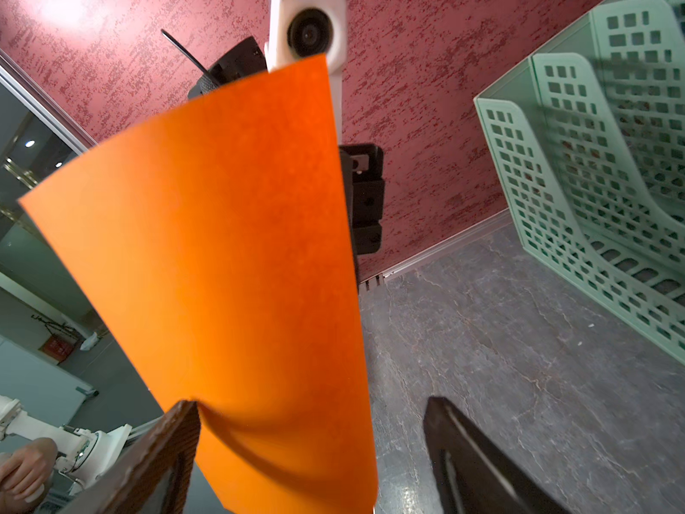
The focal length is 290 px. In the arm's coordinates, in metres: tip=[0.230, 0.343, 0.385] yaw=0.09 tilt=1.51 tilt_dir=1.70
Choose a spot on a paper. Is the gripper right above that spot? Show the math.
Paper: pixel (221, 249)
Where the gripper would land: (369, 472)
Error right in the picture ≈ 0.013 m, ignoring height (the point only appears left of the landing spot because of the viewpoint)
Error up in the picture ≈ 0.005 m
Picture right, in the arm's axes = (cos(yaw), sin(yaw)) = (cos(0.09), sin(0.09)) = (0.996, 0.090)
Picture up, in the arm's axes = (-sin(yaw), cos(yaw)) = (-0.090, 0.996)
Move = error right · picture right + error up · picture up = 0.013 · (0.996, 0.090) + 0.005 · (-0.090, 0.996) = (0.012, 0.006) m
Goal = tip + move = (0.230, 0.343) + (0.012, 0.006) = (0.242, 0.349) m
Length of the move = √(0.012² + 0.006²) = 0.013 m
Lined up (within 0.02 m)? 0.013 < 0.02, so yes
